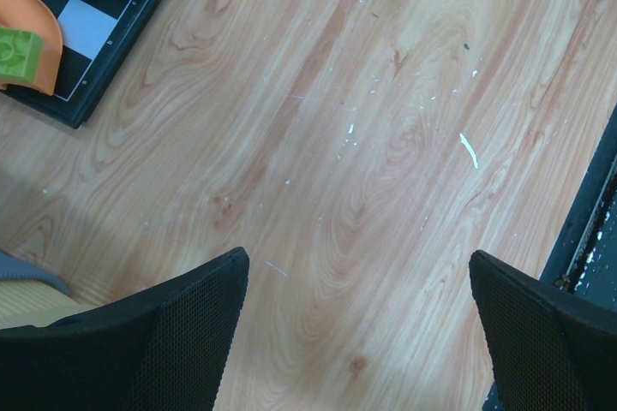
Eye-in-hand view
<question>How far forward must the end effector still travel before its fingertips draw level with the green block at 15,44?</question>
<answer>15.1 cm</answer>
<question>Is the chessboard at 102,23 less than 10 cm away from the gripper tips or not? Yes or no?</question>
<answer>No</answer>
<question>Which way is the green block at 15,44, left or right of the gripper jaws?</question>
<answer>Left</answer>
